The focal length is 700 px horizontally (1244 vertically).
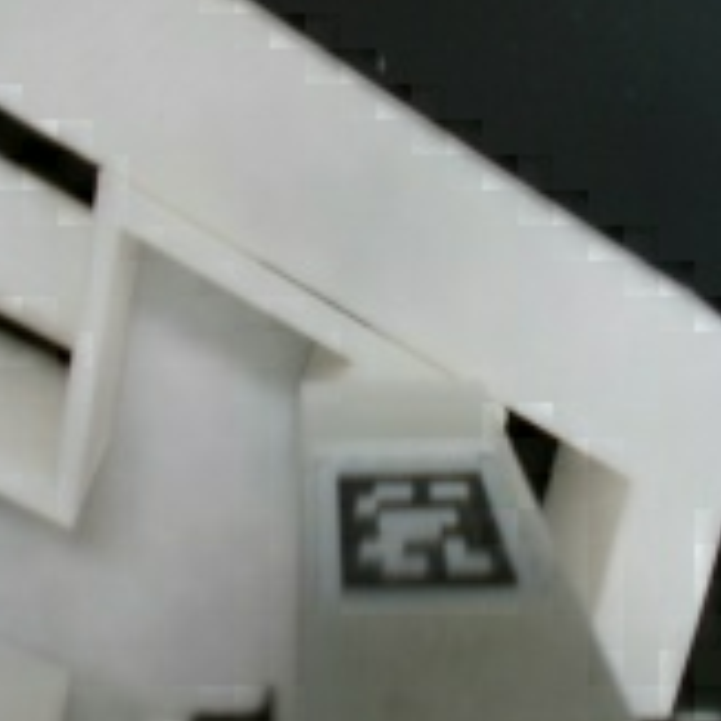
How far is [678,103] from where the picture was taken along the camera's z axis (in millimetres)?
143

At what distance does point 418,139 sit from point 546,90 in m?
0.04

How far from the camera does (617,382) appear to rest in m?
0.12

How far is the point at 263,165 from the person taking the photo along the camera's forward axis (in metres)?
0.11

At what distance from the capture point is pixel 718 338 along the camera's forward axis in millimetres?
121

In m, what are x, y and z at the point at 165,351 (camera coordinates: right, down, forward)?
(-0.039, -0.001, 0.142)

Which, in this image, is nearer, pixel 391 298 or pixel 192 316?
pixel 391 298

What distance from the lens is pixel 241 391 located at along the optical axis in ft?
0.47

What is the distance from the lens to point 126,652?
0.15m

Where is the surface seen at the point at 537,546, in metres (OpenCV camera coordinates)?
(0.020, 0.012, 0.080)

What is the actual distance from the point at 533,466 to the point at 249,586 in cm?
6.3

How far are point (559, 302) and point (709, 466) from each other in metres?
0.04

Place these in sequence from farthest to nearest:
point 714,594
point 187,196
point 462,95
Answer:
1. point 714,594
2. point 462,95
3. point 187,196

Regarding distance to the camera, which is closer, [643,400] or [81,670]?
[643,400]

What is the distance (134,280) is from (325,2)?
0.05 meters

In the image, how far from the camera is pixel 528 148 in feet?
0.47

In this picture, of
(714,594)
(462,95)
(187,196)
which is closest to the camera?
(187,196)

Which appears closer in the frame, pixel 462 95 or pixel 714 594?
pixel 462 95

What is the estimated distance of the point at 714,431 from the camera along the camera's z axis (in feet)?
0.41

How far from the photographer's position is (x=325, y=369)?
114 mm

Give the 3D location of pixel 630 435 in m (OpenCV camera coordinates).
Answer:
(0.048, 0.007, 0.122)

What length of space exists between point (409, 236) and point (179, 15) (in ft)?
0.13

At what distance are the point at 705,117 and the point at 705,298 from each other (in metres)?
0.02
